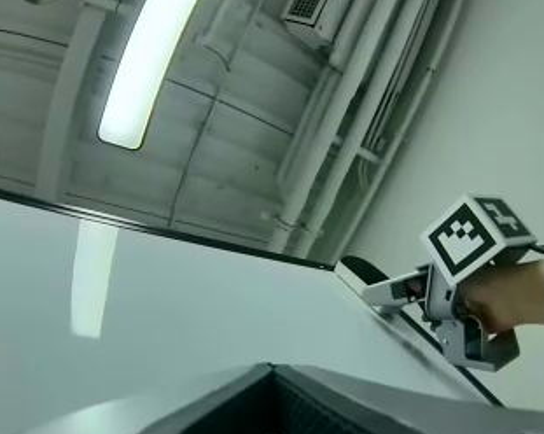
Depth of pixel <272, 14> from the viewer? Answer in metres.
1.27
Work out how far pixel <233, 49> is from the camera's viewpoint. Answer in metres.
1.28
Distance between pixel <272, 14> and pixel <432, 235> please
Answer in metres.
1.53
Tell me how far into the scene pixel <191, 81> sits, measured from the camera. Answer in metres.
1.27
